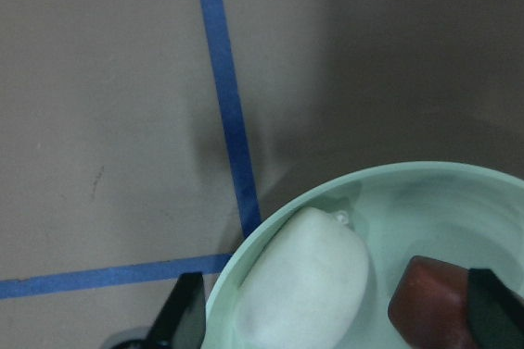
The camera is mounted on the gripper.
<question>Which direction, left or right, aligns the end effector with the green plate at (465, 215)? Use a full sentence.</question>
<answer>With the gripper as reference, the green plate at (465, 215) sits to the right.</answer>
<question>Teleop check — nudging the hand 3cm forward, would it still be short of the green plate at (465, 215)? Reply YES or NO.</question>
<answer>YES.</answer>
